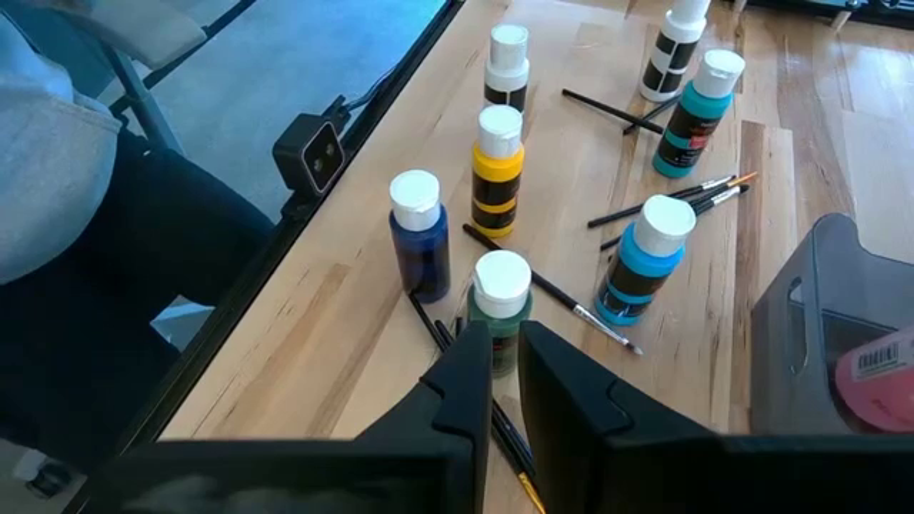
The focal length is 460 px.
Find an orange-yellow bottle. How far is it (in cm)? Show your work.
Location: (496, 149)
Opposite edges: (472, 171), (519, 172)
Size in pixels = √((519 − 472)² + (172 − 171)²) = 47 px
True size ≈ 3.1 cm
Distance = focal length × true size / size in pixels = 460 × 3.1 / 47 = 30.3 cm
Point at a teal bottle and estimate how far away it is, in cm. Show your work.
Location: (706, 100)
Opposite edges: (664, 173), (732, 52)
Size in pixels = √((732 − 664)² + (173 − 52)²) = 139 px
True size ≈ 10.0 cm
Distance = focal length × true size / size in pixels = 460 × 10.0 / 139 = 33.1 cm
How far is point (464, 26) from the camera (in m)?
0.520
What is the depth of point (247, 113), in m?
1.697
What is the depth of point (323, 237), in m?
0.354
